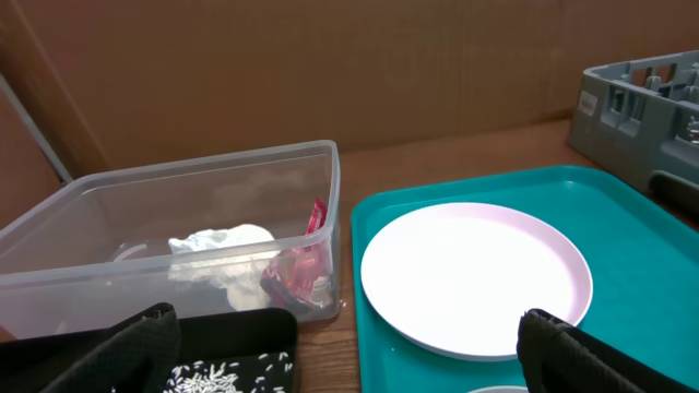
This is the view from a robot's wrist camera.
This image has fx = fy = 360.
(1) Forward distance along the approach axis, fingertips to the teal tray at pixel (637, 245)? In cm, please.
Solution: 20.1 centimetres
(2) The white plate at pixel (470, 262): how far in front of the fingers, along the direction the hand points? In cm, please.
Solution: 20.0 centimetres
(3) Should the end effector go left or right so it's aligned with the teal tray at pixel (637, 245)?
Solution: Right
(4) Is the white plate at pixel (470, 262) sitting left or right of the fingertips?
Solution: Right
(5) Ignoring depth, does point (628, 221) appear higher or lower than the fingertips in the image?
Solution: Higher
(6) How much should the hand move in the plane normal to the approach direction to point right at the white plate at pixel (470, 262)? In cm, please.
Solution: Right by 11.2 centimetres; down by 12.8 centimetres
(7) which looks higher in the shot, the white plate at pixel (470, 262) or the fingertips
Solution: The white plate at pixel (470, 262)
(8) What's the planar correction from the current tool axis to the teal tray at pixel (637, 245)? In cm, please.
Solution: Right by 26.4 centimetres; down by 11.0 centimetres
